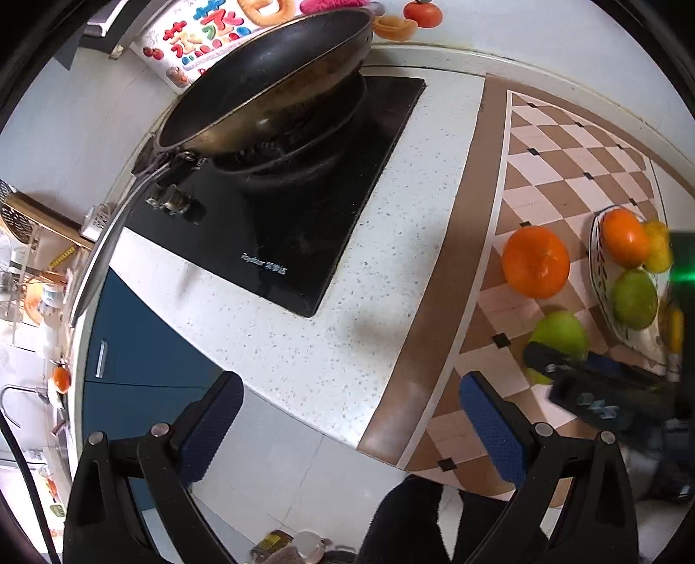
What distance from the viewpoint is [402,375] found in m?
0.222

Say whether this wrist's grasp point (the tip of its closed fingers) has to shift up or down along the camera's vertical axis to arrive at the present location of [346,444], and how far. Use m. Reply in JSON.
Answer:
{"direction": "down", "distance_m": 0.104}

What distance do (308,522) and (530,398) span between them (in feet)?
4.006

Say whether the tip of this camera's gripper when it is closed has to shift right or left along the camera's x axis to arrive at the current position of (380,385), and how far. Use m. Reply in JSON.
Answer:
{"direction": "right", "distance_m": 0.027}

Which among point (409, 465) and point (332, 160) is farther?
point (332, 160)

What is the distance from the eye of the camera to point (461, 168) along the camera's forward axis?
25.7cm

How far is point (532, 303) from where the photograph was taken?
0.203 m

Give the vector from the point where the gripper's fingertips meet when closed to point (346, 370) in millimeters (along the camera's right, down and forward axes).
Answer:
(-3, 34, 107)

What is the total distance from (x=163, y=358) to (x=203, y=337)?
759 mm

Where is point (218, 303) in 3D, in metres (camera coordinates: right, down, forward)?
(-0.163, 0.011, 0.301)

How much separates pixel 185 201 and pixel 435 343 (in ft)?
1.386

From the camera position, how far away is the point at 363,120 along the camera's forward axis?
1.017 feet

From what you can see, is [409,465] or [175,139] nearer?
[409,465]

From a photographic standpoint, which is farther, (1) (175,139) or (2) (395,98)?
(2) (395,98)

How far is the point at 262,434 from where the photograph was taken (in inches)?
41.03

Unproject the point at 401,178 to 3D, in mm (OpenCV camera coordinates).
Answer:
(57, -131, 274)

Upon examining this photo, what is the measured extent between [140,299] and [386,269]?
1.393 ft

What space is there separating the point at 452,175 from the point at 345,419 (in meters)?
0.275

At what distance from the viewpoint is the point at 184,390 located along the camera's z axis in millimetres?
964

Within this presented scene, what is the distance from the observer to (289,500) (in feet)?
3.030

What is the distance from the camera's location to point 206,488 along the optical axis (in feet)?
3.486

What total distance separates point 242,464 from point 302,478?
0.330 meters

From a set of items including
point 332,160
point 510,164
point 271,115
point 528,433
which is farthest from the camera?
point 332,160

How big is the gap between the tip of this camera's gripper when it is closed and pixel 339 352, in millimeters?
115

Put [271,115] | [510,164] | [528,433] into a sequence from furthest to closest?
1. [510,164]
2. [271,115]
3. [528,433]

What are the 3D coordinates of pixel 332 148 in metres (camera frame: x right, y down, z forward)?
(-0.023, -0.185, 0.299)

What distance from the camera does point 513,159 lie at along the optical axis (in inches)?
9.52
